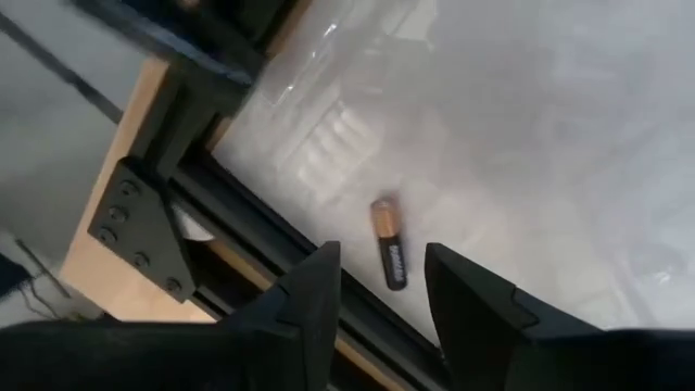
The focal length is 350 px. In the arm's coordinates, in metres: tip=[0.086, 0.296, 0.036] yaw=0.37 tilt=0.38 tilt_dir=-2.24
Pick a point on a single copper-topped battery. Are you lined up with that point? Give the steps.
Single copper-topped battery: pixel (388, 244)
Going straight down, the gripper lands at: (407, 200)
Gap right in the image ≈ -0.005 m
Gap up in the image ≈ -0.019 m
Image right, in the arm's axes = (cos(yaw), sin(yaw)) = (cos(0.37), sin(0.37)) = (0.932, 0.362)
Image up, in the arm's axes = (-sin(yaw), cos(yaw)) = (-0.362, 0.932)
Move = gap right × image right + gap up × image up = -0.005 × (0.932, 0.362) + (-0.019) × (-0.362, 0.932) = (0.002, -0.020) m
Goal = tip + move = (0.086, 0.296) + (0.002, -0.020) = (0.088, 0.276) m
Length of the move = √(0.002² + (-0.020)²) = 0.02010 m
Lined up (within 0.02 m)? 0.02010 ≥ 0.02, so no
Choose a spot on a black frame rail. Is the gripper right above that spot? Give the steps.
Black frame rail: pixel (272, 235)
Going straight down, the gripper lands at: (407, 200)
Gap right in the image ≈ -0.056 m
Gap up in the image ≈ -0.019 m
Image right, in the arm's axes = (cos(yaw), sin(yaw)) = (cos(0.37), sin(0.37)) = (0.932, 0.362)
Image up, in the arm's axes = (-sin(yaw), cos(yaw)) = (-0.362, 0.932)
Move = gap right × image right + gap up × image up = -0.056 × (0.932, 0.362) + (-0.019) × (-0.362, 0.932) = (-0.045, -0.038) m
Goal = tip + move = (0.086, 0.296) + (-0.045, -0.038) = (0.041, 0.258) m
Length of the move = √((-0.045)² + (-0.038)²) = 0.059 m
Lined up (within 0.02 m)? 0.059 ≥ 0.02, so no
